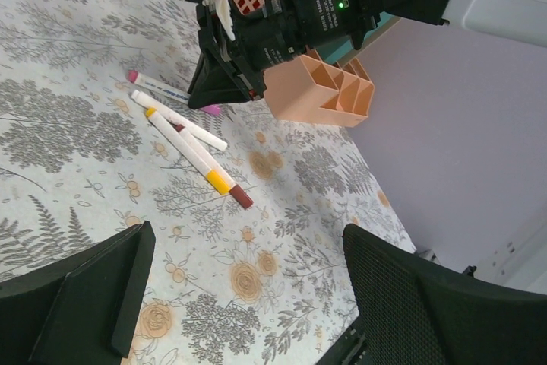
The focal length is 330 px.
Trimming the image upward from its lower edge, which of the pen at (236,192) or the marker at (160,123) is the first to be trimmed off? the pen
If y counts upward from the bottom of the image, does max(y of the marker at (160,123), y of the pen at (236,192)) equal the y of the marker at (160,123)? yes
